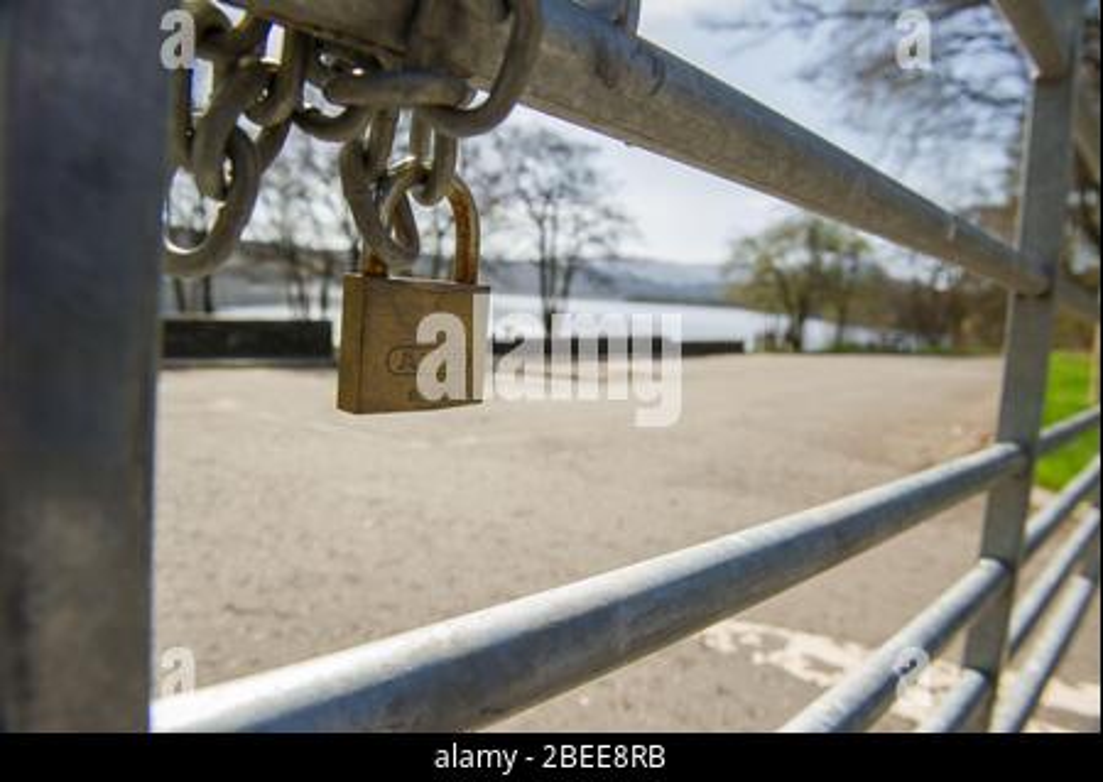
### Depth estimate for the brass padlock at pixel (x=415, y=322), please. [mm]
369

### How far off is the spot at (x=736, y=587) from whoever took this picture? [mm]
449

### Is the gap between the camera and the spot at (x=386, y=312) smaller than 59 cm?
Yep

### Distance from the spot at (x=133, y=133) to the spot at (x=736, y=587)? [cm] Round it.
28

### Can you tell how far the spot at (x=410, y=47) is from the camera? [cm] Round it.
32

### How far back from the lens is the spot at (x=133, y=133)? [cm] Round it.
25

